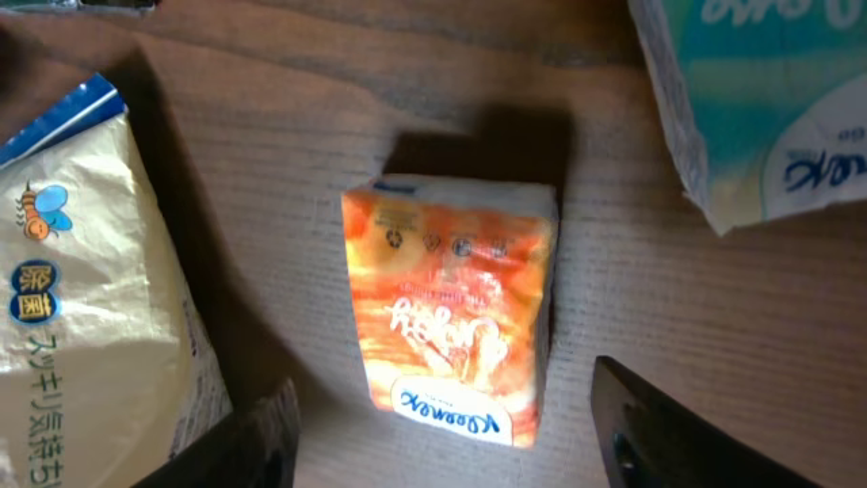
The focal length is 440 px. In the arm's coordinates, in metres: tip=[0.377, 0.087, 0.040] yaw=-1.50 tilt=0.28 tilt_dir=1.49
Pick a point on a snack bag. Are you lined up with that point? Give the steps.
Snack bag: at (81, 298)
Going straight down, the gripper lands at: (452, 345)
Error right in the picture ≈ -0.117 m
Error up in the picture ≈ -0.002 m
Picture right, in the arm's axes = (cos(yaw), sin(yaw)) = (cos(-1.50), sin(-1.50)) = (0.071, -0.997)
Picture up, in the arm's axes = (-sin(yaw), cos(yaw)) = (0.997, 0.071)
Move = error right * picture right + error up * picture up = -0.117 * (0.071, -0.997) + (-0.002) * (0.997, 0.071) = (-0.010, 0.117) m
New position = tip + move = (0.377, 0.087) + (-0.010, 0.117) = (0.367, 0.204) m
Distance to move = sqrt((-0.010)^2 + 0.117^2) = 0.117 m
Lined up (within 0.02 m)? 0.117 >= 0.02, so no
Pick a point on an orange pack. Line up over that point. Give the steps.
Orange pack: at (454, 312)
Going straight down, the gripper lands at: (452, 345)
Error right in the picture ≈ 0.000 m
Error up in the picture ≈ 0.010 m
Picture right, in the arm's axes = (cos(yaw), sin(yaw)) = (cos(-1.50), sin(-1.50)) = (0.071, -0.997)
Picture up, in the arm's axes = (-sin(yaw), cos(yaw)) = (0.997, 0.071)
Move = error right * picture right + error up * picture up = 0.000 * (0.071, -0.997) + 0.010 * (0.997, 0.071) = (0.010, 0.001) m
New position = tip + move = (0.377, 0.087) + (0.010, 0.001) = (0.387, 0.088) m
Distance to move = sqrt(0.010^2 + 0.001^2) = 0.010 m
Lined up already (within 0.02 m)? 0.010 < 0.02, so yes
